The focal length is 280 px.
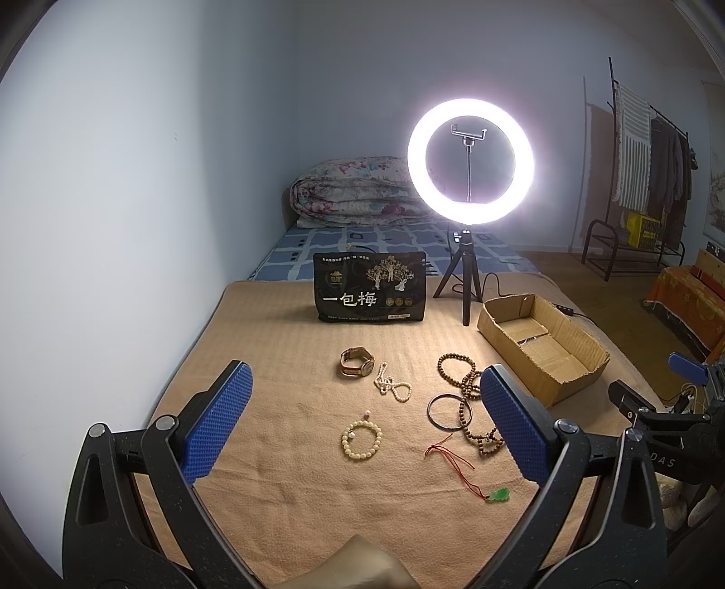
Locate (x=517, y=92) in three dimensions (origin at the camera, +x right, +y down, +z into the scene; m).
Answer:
(1.072, -1.346, 1.371)

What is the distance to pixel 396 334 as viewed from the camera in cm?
56.6

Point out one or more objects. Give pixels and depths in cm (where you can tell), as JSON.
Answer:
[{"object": "watch", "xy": [357, 363], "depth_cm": 49.2}, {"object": "tripod", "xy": [469, 163], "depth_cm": 49.4}, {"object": "open cardboard box", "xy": [542, 345], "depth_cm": 49.0}, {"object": "folded quilt", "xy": [354, 190], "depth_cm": 125.7}, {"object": "cream bead bracelet", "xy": [361, 441]}, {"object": "dark bangle", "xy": [447, 410]}]

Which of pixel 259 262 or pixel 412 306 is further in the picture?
pixel 259 262

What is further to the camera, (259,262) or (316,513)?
(259,262)

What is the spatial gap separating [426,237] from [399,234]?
12.2 cm

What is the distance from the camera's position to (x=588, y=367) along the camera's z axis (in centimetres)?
39.9

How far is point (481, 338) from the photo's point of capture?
541 mm

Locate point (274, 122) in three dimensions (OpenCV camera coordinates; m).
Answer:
(-0.393, -0.725, 1.045)

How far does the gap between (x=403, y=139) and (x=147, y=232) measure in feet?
5.112

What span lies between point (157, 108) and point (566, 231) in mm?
2593

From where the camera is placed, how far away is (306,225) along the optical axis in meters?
1.317

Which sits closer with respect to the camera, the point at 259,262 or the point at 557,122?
the point at 259,262

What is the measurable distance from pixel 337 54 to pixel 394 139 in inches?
26.90

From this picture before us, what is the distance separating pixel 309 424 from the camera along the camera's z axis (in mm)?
370

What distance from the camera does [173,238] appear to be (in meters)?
0.471

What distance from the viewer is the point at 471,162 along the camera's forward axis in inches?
19.49

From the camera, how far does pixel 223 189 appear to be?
0.676 meters
